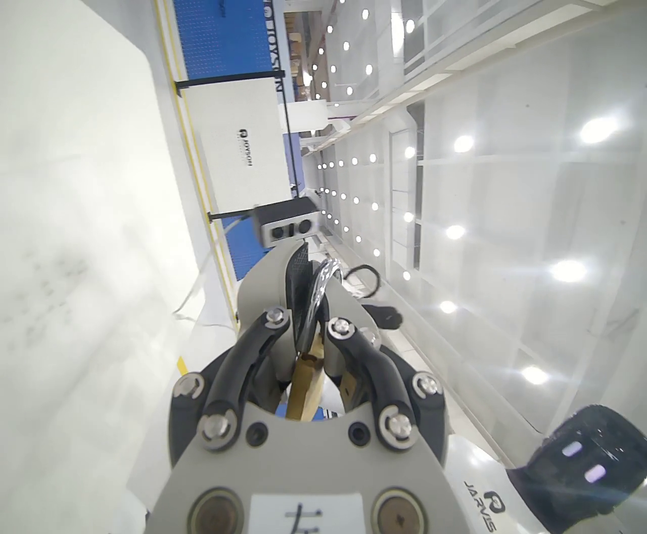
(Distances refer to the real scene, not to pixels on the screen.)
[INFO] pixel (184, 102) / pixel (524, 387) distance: 952 cm.
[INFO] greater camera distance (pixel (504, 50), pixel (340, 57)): Pixel (340, 57).
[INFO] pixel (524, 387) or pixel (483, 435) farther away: Pixel (483, 435).
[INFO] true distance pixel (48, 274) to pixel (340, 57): 1422 cm.
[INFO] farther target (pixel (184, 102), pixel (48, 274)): Pixel (184, 102).
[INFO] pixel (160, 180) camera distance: 49 cm.
